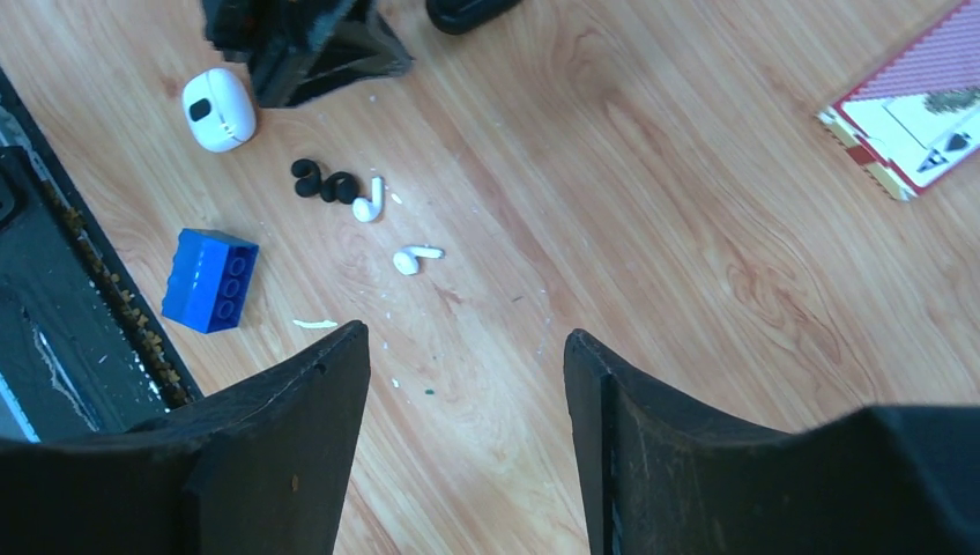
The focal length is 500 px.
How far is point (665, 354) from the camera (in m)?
0.306
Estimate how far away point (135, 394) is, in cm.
38.5
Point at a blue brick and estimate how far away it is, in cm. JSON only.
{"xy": [209, 278], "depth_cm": 33.1}
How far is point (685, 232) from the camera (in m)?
0.300
